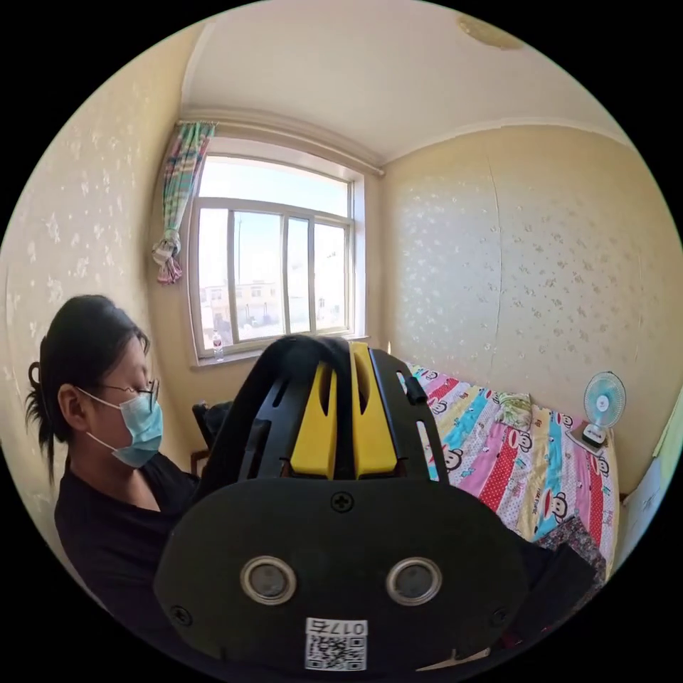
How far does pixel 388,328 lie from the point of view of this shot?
It's 257.3 cm away.
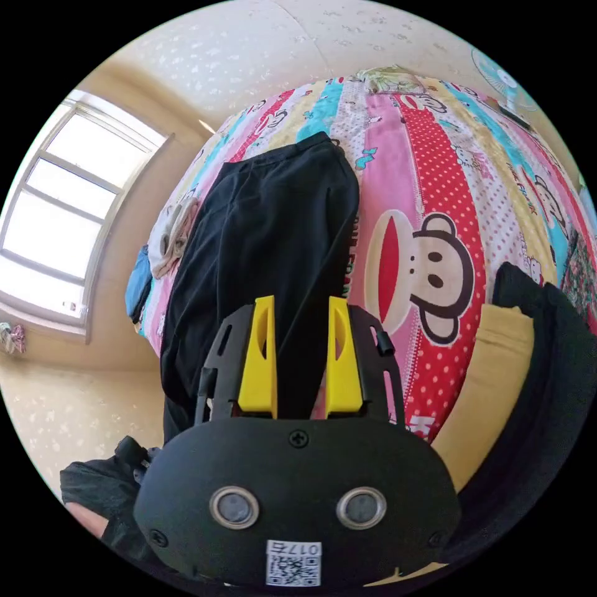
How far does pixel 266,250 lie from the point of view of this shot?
It's 33.8 cm away.
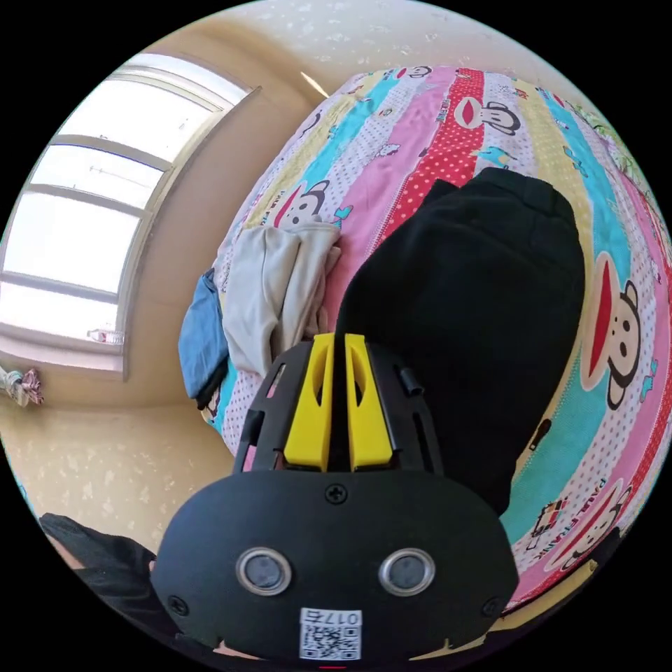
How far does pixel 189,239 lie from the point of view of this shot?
It's 80.1 cm away.
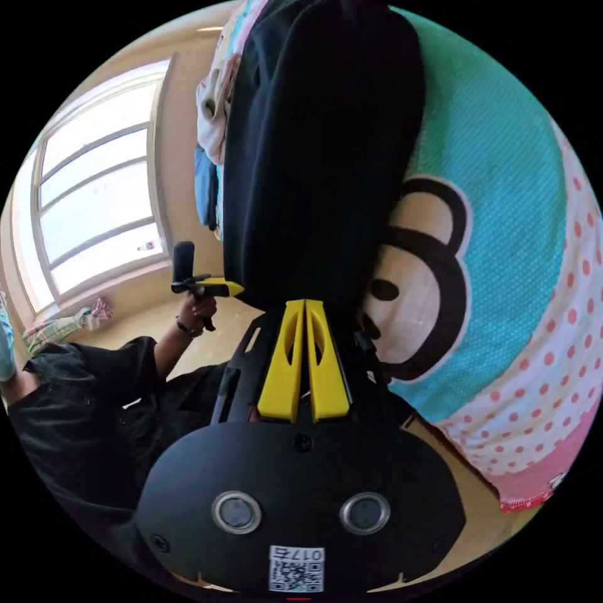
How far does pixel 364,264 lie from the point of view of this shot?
It's 12.8 cm away.
